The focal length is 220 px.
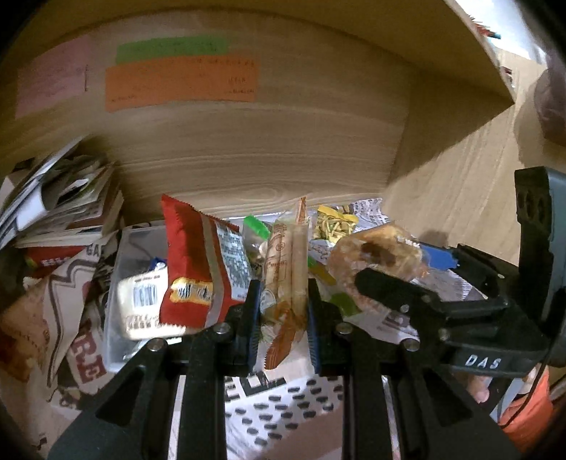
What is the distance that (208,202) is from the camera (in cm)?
33.1

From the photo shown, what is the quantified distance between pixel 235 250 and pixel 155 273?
0.072 meters

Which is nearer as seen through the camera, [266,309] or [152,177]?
[266,309]

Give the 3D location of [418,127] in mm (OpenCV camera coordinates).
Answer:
(267, -203, 341)

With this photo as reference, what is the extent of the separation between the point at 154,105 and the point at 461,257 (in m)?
0.364

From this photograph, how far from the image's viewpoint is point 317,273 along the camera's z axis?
0.229m

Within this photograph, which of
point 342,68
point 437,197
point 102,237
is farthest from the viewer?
point 437,197

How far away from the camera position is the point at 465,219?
28.6 centimetres

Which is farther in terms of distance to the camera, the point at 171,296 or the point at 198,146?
the point at 198,146

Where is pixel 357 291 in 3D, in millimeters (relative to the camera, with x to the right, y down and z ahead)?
(48, 40, 134)

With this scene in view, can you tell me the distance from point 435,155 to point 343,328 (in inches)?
15.77

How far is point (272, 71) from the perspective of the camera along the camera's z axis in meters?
0.241

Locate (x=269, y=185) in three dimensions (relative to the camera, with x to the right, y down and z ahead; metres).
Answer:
(-0.022, -0.072, 0.356)

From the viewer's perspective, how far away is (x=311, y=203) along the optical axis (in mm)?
413

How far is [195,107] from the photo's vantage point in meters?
0.236

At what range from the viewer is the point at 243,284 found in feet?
0.531

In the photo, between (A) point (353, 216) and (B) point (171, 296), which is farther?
(A) point (353, 216)

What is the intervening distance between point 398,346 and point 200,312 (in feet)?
0.371

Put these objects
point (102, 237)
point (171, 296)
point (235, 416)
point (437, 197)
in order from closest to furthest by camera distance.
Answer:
1. point (171, 296)
2. point (235, 416)
3. point (102, 237)
4. point (437, 197)

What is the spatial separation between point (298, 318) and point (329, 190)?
0.346 meters

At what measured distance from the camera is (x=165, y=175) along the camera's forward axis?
0.905ft

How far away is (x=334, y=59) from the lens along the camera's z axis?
251 mm

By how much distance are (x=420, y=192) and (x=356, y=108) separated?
20.6cm
